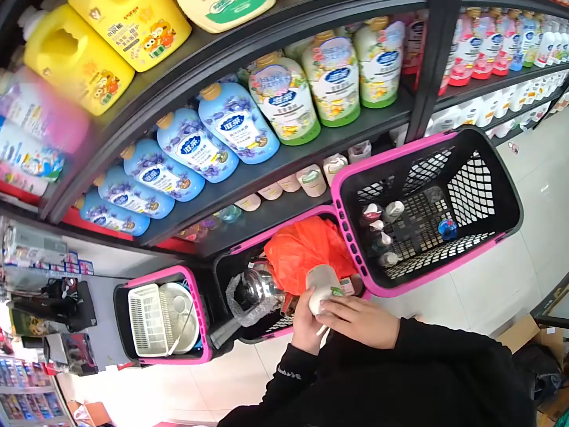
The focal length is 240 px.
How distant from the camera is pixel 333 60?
336 mm

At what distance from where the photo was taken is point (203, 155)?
0.473 m

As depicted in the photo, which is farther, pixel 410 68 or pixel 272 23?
pixel 410 68

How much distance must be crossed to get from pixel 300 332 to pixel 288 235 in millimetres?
433

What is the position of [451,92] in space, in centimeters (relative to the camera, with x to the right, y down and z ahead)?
(43.1, -31.8, 46.0)

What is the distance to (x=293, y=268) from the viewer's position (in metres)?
0.773

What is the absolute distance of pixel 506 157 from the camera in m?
1.033

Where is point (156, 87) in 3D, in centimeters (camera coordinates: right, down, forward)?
(-17.2, -16.2, 25.3)

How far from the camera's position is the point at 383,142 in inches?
31.85

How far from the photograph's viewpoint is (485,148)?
1.794 feet

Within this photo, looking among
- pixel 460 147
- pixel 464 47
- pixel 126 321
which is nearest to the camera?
pixel 464 47

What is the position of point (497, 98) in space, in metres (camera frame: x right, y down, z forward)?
(0.788, -0.435, 0.555)

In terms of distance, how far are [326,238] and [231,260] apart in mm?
402

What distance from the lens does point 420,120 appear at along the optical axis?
511mm

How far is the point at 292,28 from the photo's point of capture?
240mm

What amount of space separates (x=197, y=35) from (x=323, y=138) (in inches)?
14.53

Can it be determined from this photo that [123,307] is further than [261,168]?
Yes

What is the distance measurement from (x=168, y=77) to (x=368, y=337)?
463 mm

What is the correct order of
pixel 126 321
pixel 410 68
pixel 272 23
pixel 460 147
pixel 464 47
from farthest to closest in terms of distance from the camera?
pixel 126 321 > pixel 460 147 > pixel 410 68 > pixel 464 47 > pixel 272 23

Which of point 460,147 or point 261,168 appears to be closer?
point 261,168

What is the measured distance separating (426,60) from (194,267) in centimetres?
99.4

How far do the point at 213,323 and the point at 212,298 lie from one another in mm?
119

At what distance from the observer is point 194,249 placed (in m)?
0.851
